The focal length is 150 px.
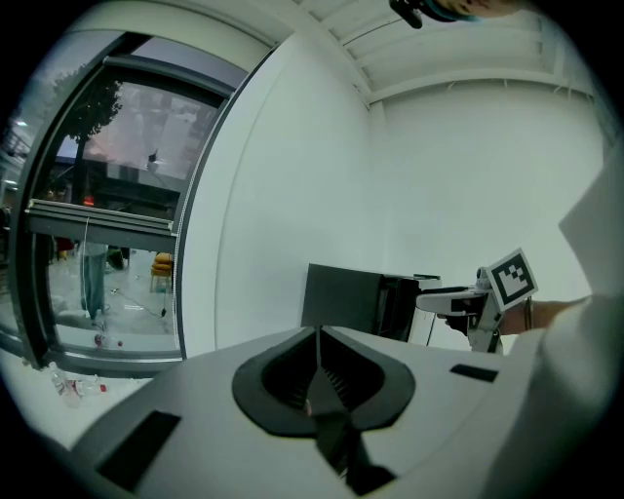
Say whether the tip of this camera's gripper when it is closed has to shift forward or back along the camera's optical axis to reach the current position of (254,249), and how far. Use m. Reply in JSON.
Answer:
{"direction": "forward", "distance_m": 0.364}

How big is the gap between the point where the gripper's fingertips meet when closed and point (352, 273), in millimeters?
299

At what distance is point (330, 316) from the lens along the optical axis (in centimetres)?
44.3

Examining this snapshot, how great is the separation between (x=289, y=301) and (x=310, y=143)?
2.379 feet

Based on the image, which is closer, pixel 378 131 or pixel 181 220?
pixel 181 220

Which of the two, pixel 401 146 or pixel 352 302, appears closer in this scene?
pixel 352 302

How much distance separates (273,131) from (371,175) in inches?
33.18

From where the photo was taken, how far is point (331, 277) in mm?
469

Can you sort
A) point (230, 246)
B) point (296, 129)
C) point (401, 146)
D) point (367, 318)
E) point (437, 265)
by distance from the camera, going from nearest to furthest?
point (367, 318), point (230, 246), point (296, 129), point (437, 265), point (401, 146)

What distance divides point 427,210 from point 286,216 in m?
0.90

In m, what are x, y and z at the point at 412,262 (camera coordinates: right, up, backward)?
(0.634, -0.078, -0.842)

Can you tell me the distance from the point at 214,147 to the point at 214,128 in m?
0.22

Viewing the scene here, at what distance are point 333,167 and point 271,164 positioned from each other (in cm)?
38.1

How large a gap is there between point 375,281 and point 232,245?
16.51 inches

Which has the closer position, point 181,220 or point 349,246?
point 181,220

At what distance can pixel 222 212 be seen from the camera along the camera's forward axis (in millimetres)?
383

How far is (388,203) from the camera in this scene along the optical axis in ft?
3.16

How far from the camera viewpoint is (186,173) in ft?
1.39

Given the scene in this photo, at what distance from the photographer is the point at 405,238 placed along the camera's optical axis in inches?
35.04

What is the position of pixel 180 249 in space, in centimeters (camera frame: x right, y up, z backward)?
(-44.7, 0.2, -39.3)

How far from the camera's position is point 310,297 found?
56.2 cm

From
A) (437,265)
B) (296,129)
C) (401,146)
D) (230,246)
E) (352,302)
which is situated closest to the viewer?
(352,302)

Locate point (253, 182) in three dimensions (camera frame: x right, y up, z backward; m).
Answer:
(-0.206, 0.232, -0.455)

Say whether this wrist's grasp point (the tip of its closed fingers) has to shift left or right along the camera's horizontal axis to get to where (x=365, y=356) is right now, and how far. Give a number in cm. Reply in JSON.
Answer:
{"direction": "right", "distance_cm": 1.7}

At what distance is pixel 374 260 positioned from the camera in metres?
0.97

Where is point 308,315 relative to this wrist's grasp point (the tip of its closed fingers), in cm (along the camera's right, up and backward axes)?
(-3.1, -20.3, -44.3)

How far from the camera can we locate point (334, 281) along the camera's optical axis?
45.3cm
